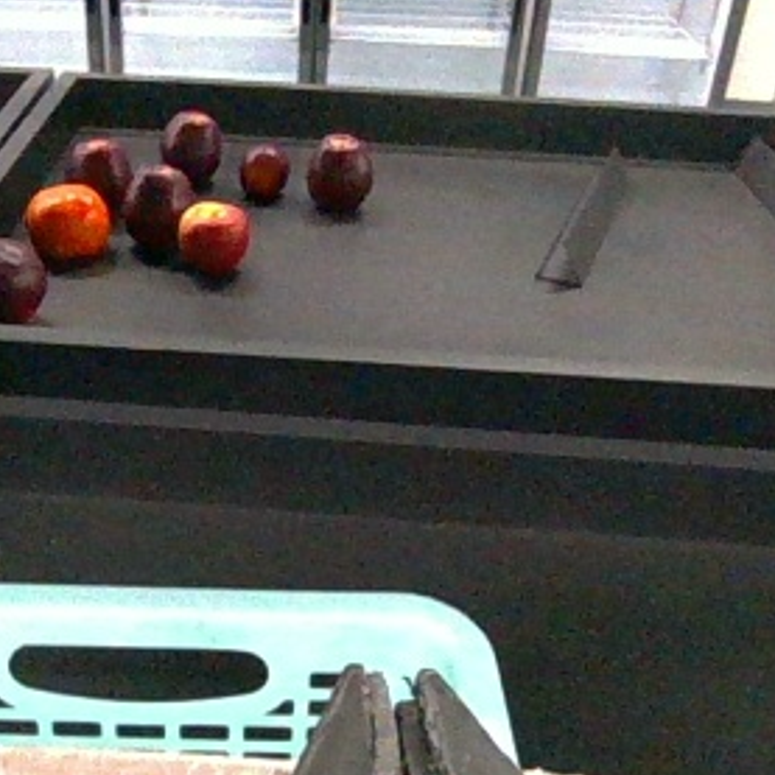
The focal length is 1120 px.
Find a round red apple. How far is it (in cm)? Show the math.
Position in the image: (216, 228)
Edges: (215, 202), (215, 278)
Apparent size = 278 - 202 = 76 px
Physical size ~ 7.8 cm
Depth = focal length * physical size / apparent size = 1120 * 7.8 / 76 = 114.9 cm
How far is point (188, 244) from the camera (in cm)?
116.7
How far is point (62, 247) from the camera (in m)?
1.191
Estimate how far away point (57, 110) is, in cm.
141.8
